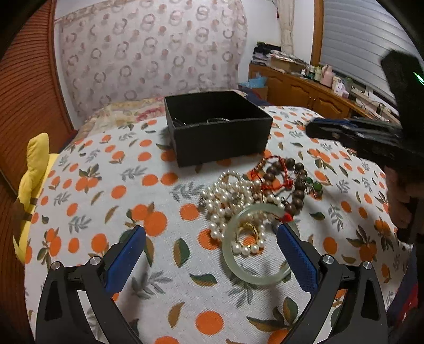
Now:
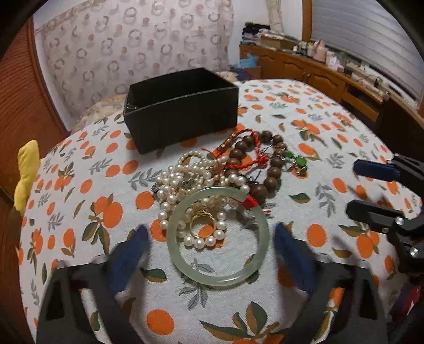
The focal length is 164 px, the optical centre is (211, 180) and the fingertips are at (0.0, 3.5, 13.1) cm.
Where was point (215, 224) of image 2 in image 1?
[257, 234]
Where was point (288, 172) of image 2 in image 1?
[308, 194]
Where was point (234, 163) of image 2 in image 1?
[269, 184]
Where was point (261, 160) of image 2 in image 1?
[288, 183]
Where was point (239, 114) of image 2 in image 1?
[266, 140]
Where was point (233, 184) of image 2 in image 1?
[272, 203]
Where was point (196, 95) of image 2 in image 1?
[240, 122]
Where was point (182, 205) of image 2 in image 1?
[235, 219]
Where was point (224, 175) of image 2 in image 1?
[263, 195]
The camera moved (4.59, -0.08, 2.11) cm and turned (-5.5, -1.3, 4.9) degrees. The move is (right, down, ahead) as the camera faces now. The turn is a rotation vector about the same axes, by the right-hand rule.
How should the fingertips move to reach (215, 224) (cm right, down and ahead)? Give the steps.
Match in image 1: (257, 234)
Lens distortion: small
Corrected for the turn = (257, 234) rotated by (5.5, 1.3, -4.9) degrees = (264, 213)
Parallax in x = 264 - 215 = 49 px
Pixels from centre = 264 - 211 = 53 px
Depth = (focal length * move right - pixels from centre * move ahead) / parallax = (164 * 4.59 - 53 * 2.11) / 49 = (752.76 - 111.83) / 49 = 640.93 / 49 = 13.1 cm
Right of the camera = (x - centre x) * depth / focal length = (215 - 211) * 13.1 / 164 = 0.3 cm
Down from the camera = (y - centre y) * depth / focal length = (224 - 180) * 13.1 / 164 = 3.5 cm
From the fingertips = (right, down, depth) - fingertips = (0.3, 3.5, 13.1) - (0.0, 3.5, 13.1) = (0.3, 0.0, 0.0) cm
Between the fingers? yes
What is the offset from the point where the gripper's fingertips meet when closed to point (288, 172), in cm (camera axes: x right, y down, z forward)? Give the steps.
Match in image 1: (308, 194)
Lens distortion: too large to triangulate
Estimated depth ≈ 15.5 cm
Right of the camera ≈ 7.9 cm
Down from the camera ≈ -0.8 cm
From the fingertips = (right, down, depth) - fingertips = (7.9, -0.8, 15.5) - (0.0, 3.5, 13.1) = (7.9, -4.3, 2.4) cm
Between the fingers? no
